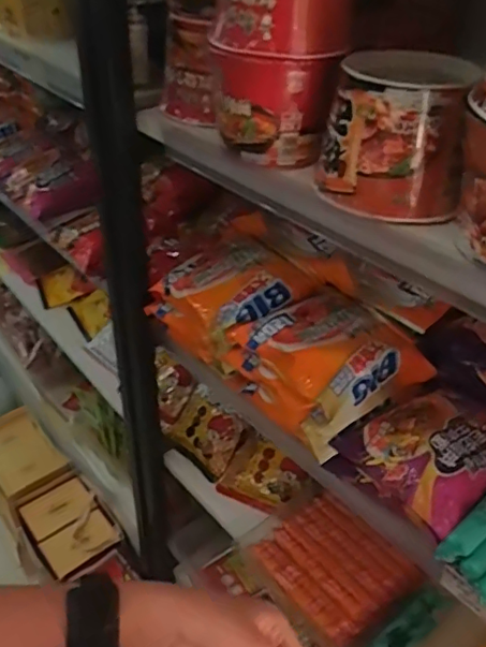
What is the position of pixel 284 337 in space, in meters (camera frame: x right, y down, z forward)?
(0.046, 0.016, 0.681)

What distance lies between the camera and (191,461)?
41.77 inches

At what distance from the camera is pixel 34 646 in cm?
42.3

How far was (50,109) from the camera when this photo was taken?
4.140 ft

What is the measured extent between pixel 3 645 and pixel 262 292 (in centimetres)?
45.4

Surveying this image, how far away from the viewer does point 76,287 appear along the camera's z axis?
1.461 meters

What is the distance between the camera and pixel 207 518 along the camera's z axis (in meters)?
1.208

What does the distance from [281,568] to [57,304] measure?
89.4 centimetres

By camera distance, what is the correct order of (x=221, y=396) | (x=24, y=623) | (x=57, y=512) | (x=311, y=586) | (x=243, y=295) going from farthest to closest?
(x=57, y=512) → (x=221, y=396) → (x=311, y=586) → (x=243, y=295) → (x=24, y=623)

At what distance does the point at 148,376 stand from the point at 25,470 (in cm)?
81.5

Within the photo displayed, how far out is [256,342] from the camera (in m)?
0.686

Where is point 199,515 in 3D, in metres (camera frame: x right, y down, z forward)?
(-0.086, 0.373, 1.193)

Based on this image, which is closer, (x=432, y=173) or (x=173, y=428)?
(x=432, y=173)

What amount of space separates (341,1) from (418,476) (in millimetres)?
445

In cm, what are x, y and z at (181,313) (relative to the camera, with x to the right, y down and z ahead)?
(-8.0, -1.3, 80.1)

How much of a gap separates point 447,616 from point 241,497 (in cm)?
35.5

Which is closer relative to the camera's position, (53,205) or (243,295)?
(243,295)

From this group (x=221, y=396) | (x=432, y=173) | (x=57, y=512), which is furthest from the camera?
(x=57, y=512)

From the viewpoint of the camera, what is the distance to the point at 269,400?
73.2cm

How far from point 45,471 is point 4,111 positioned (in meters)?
0.906

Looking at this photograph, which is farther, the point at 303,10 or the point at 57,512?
the point at 57,512

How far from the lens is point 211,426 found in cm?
106.4

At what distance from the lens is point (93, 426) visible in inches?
52.44
